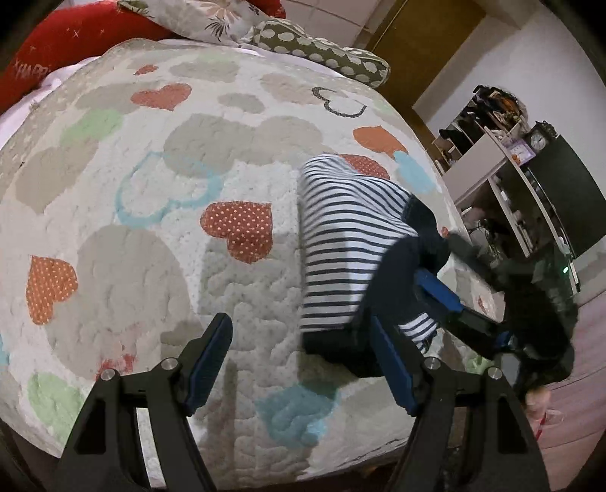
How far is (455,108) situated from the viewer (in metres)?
1.80

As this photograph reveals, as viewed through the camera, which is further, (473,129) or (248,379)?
(473,129)

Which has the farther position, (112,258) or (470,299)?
(470,299)

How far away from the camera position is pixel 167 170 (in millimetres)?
177

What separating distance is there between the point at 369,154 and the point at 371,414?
0.32 meters

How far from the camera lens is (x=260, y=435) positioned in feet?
0.38

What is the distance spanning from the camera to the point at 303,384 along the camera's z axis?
0.14 metres

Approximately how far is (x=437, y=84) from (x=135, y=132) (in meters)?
3.29

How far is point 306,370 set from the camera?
146mm

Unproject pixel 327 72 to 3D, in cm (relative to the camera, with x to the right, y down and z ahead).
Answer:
(7.3, -49.1, 48.2)

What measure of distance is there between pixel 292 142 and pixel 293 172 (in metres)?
0.06

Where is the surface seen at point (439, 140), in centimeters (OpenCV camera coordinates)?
(137.0, -112.5, 179.7)

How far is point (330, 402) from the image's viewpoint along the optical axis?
140mm

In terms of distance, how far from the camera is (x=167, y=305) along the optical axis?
0.13 metres

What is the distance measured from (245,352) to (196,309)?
0.140ft

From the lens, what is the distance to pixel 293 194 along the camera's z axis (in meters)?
0.22

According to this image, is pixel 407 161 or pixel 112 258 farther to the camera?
pixel 407 161
